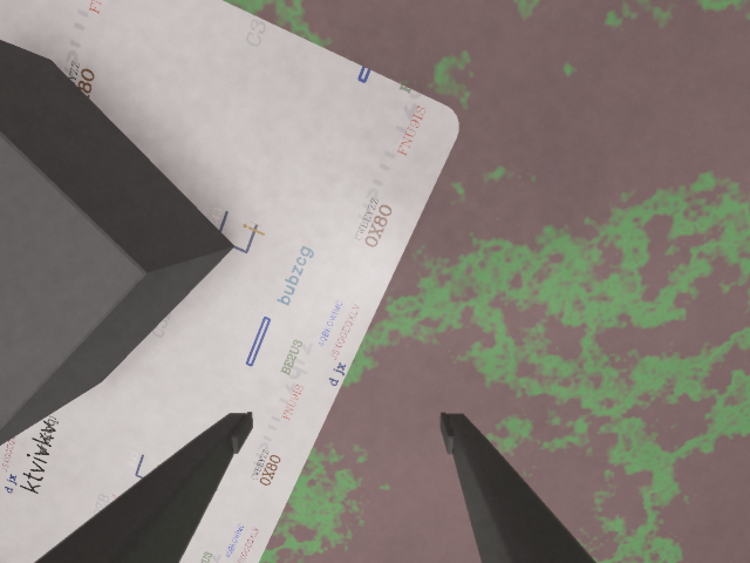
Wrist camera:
> The box at x=81, y=242 or pixel x=302, y=538 — which is the hand nearer to? Return JSON.
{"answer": "box at x=81, y=242"}
> Shift needed to aim at pixel x=580, y=487, excluding any forward motion? Use mm. Return JSON. Count right and down as positive.
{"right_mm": 133, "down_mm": 98}
> Where do I need to move, side to side and up and down, to be pointing at pixel x=230, y=79? Use mm. Return JSON. Count right and down as positive.
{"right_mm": -64, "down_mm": -131}
> Distance from the jaw tips to pixel x=580, y=487 along the approach axis? Use mm. Return JSON.
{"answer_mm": 93}
> From the tips of the fingers, how far forward along the approach axis is pixel x=230, y=79? Use mm. Return JSON.
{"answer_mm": 92}
